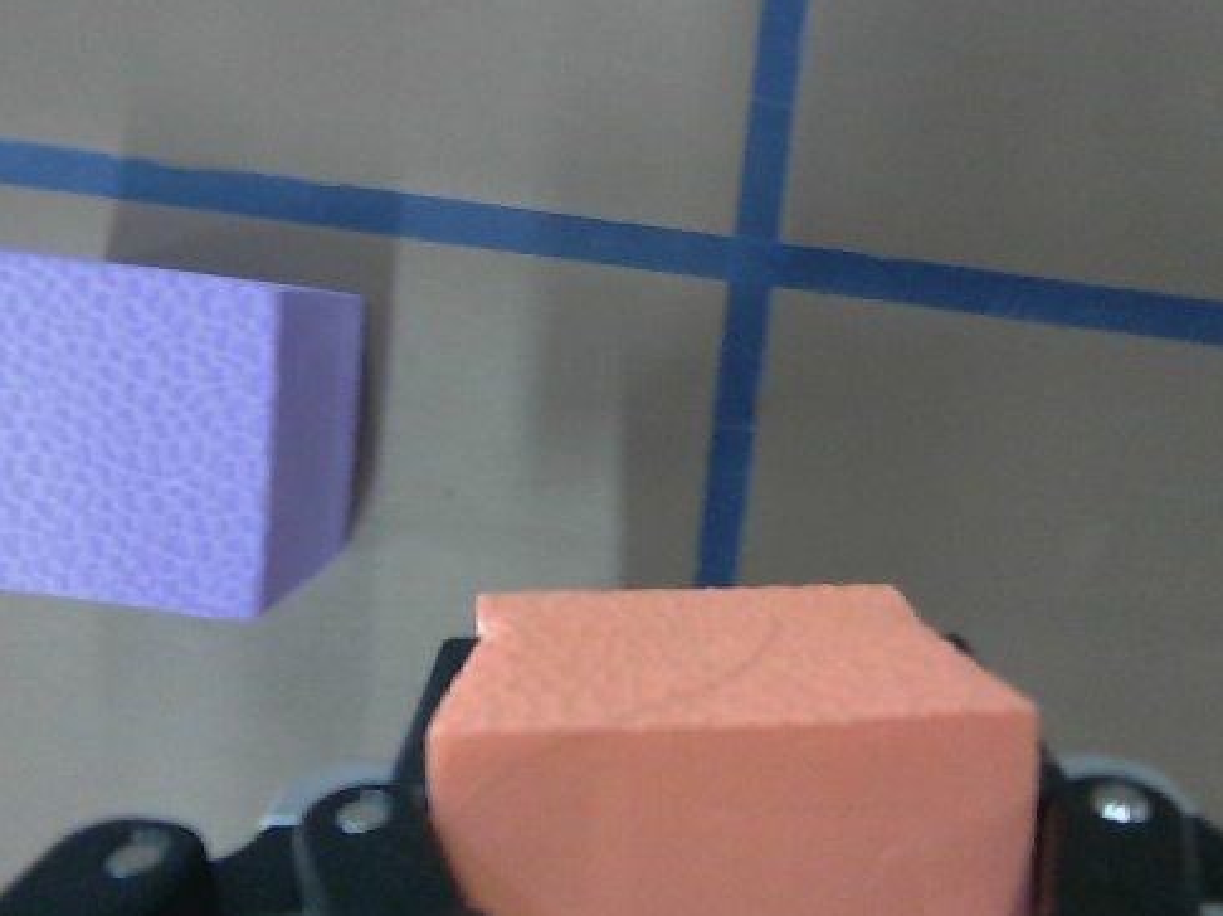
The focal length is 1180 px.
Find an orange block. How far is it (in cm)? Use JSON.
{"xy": [743, 804], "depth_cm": 12.6}
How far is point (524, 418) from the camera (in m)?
0.269
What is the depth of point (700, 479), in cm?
27.0
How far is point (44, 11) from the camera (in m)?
0.263
